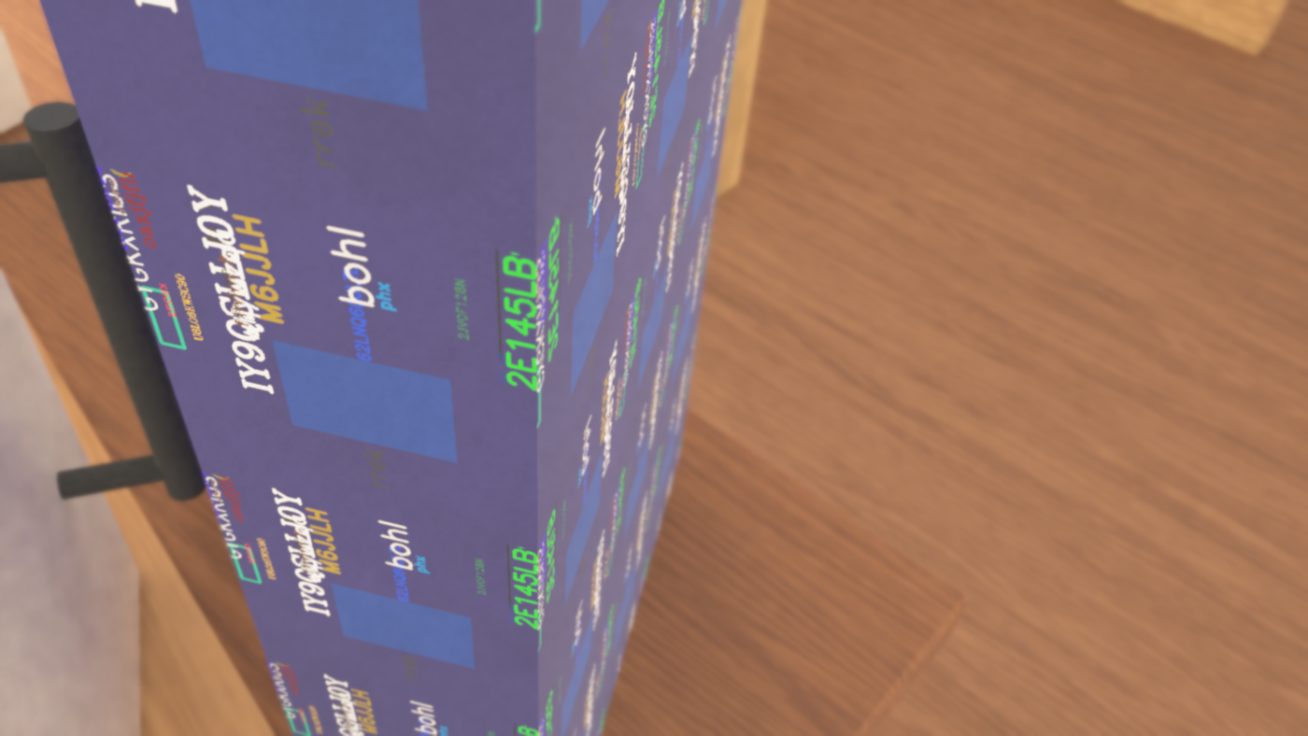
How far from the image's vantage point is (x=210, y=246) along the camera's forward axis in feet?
0.462

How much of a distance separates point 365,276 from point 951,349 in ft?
5.423

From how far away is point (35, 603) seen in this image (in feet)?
0.853

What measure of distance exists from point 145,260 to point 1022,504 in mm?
1492

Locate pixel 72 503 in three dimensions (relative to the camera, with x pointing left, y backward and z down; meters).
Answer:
(0.161, -0.309, 0.038)

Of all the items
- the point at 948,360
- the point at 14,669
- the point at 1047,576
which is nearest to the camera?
the point at 14,669

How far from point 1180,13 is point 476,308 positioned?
275.8cm

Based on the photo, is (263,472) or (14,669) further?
(14,669)

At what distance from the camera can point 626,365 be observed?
0.227m

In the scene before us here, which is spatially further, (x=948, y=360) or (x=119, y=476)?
(x=948, y=360)

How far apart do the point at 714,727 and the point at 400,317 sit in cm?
25.4

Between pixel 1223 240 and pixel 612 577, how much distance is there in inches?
77.87

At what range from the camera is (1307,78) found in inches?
94.02

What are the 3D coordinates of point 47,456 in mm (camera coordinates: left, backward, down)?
(160, -293, 23)

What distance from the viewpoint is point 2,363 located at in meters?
0.269

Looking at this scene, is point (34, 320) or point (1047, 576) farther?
point (1047, 576)

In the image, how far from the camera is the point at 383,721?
0.746ft

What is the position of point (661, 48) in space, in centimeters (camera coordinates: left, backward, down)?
(-0.1, -18.6, -5.3)

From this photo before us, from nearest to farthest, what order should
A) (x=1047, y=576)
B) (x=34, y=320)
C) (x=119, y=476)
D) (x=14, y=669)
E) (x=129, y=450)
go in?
1. (x=14, y=669)
2. (x=119, y=476)
3. (x=129, y=450)
4. (x=34, y=320)
5. (x=1047, y=576)

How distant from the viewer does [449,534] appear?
17.4cm

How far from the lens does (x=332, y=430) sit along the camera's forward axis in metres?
0.162

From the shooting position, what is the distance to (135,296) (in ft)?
0.861

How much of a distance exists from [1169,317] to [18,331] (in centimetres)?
182.0
